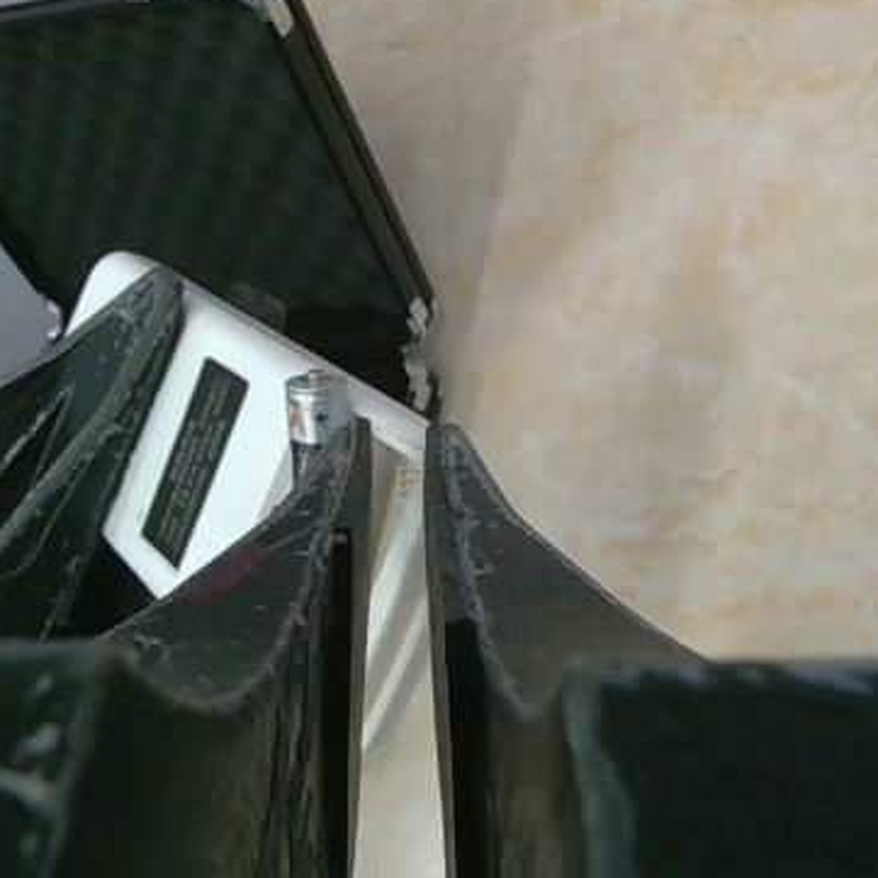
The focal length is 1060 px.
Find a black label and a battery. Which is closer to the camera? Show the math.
Black label: at (222, 390), depth ≈ 19.6 cm
Battery: at (314, 392), depth ≈ 17.4 cm
Compare the depths: 17.4 < 19.6
Closer: battery
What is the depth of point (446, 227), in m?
0.619
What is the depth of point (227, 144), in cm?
52.0
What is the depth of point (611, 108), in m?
0.595
